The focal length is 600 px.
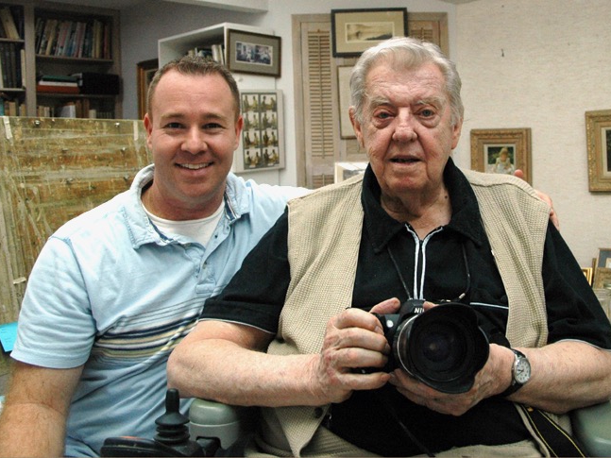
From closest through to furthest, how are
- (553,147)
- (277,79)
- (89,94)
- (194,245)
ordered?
1. (194,245)
2. (553,147)
3. (277,79)
4. (89,94)

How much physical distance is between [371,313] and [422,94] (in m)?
0.58

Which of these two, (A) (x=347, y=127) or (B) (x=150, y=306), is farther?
(A) (x=347, y=127)

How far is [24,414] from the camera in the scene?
1392 millimetres

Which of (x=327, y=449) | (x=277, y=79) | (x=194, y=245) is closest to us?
(x=327, y=449)

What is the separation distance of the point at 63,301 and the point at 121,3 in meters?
5.04

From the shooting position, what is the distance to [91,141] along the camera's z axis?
2.34 meters

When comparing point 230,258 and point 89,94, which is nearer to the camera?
point 230,258

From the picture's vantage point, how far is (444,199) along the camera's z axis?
157cm

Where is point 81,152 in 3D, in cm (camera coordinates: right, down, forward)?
(-87, -30, 231)

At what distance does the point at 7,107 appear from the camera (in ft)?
17.1

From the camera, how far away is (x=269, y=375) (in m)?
1.29

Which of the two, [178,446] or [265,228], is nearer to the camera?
[178,446]

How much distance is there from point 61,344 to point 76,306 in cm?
10

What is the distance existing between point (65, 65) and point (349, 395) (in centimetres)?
567

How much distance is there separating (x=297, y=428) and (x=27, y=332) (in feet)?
2.26

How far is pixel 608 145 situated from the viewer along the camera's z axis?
344 centimetres

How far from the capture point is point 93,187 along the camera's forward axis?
7.77ft

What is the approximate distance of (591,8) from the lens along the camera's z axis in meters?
3.45

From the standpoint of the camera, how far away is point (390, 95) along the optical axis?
1.46m

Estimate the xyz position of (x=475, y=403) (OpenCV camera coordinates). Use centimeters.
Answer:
(35, 36, 123)

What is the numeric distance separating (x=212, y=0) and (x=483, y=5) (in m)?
1.86

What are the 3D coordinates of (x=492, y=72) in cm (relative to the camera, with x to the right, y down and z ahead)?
(122, -102, 387)
